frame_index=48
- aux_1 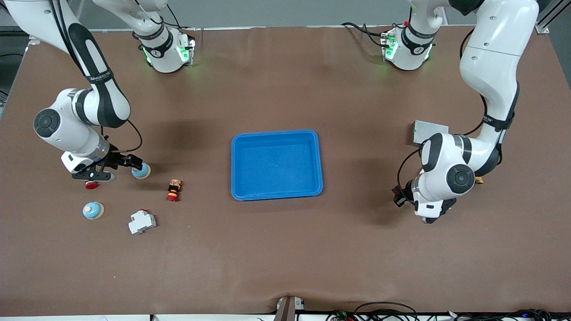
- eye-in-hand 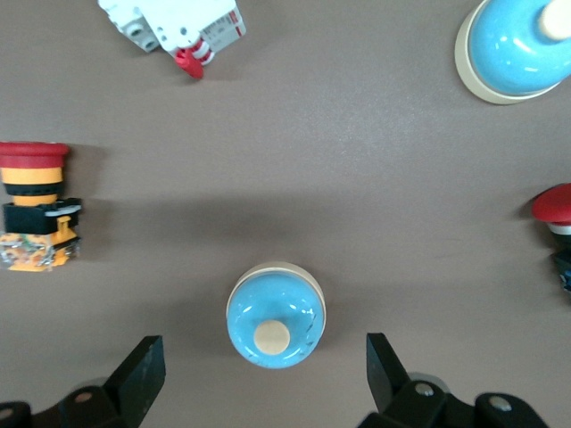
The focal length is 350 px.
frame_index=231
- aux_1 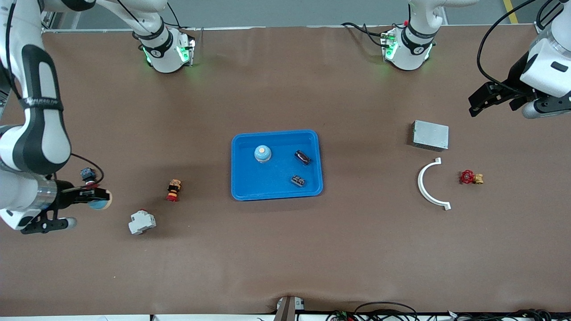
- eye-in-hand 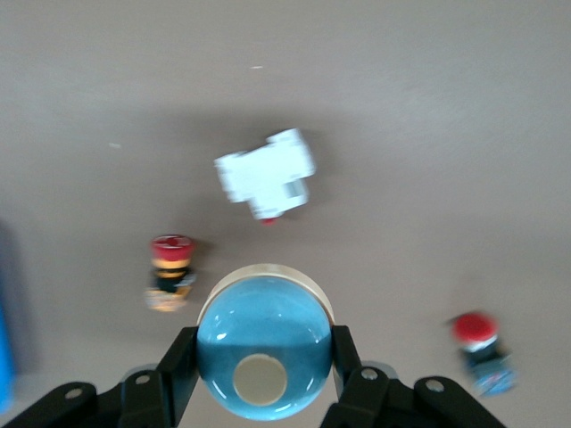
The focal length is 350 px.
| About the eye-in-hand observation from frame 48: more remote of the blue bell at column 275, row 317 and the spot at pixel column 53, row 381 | the spot at pixel column 53, row 381 |
